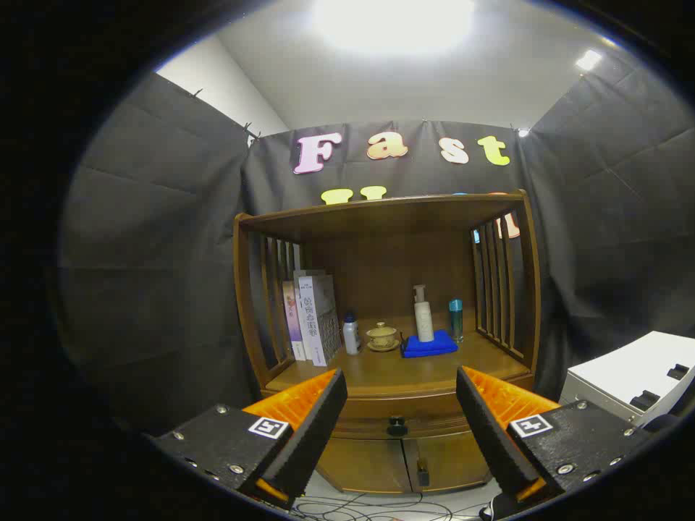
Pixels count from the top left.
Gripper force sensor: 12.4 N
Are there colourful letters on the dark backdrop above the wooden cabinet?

Yes, there are.

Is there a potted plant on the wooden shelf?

No, there isn't.

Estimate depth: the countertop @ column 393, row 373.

Approx. 45.2 centimetres.

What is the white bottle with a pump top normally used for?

It is normally used for dispensing a liquid such as soap or lotion.

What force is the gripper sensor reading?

The gripper force sensor reads 12.4 N.

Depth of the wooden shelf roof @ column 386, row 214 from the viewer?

Approx. 45.5 centimetres.

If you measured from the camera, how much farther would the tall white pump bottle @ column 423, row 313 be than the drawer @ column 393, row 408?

Approx. 26.0 centimetres.

